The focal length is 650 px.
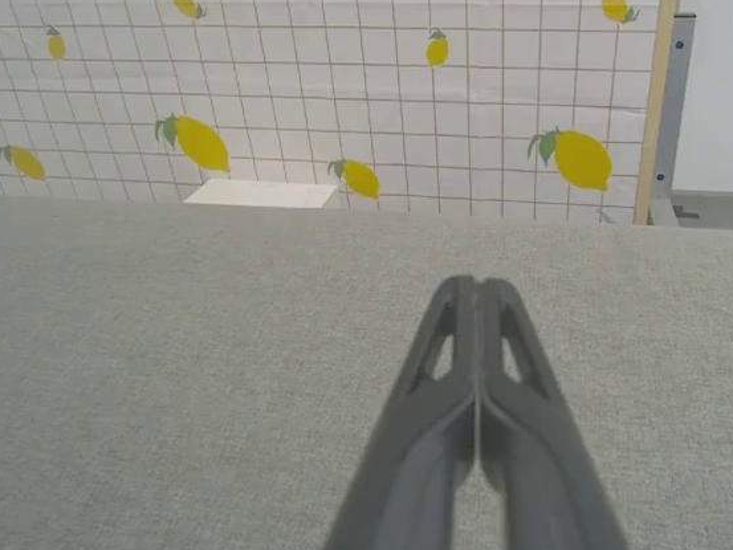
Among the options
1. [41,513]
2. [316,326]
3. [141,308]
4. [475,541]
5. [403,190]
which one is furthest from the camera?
[403,190]

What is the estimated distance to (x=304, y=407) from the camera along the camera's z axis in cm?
29.5

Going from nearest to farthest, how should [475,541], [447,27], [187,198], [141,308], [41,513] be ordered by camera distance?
1. [475,541]
2. [41,513]
3. [141,308]
4. [447,27]
5. [187,198]

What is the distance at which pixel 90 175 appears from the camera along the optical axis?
1.174m

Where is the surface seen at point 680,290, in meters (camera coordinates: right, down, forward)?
(0.171, 0.010, 0.341)

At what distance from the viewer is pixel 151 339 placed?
1.151ft

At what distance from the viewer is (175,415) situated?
0.989 ft

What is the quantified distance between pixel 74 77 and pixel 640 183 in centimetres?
88.2

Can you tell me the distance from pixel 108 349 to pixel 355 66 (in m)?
0.672

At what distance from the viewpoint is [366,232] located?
440 millimetres

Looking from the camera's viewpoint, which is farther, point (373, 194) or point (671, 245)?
point (373, 194)

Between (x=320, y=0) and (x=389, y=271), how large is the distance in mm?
625

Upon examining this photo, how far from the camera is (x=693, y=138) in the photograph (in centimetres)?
98.9

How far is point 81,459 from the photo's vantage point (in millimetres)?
287

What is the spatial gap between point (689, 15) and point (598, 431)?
0.858 meters

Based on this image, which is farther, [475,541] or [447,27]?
[447,27]

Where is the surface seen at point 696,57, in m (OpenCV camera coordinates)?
(0.499, -0.329, 0.922)

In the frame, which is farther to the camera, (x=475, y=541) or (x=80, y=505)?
(x=80, y=505)

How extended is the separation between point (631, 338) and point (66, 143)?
1.080 m

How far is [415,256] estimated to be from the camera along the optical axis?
401 mm

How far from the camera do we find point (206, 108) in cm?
103.2

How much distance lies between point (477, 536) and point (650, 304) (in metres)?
0.169

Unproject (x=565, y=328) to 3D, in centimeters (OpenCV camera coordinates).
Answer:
(10.0, 2.7, 32.2)
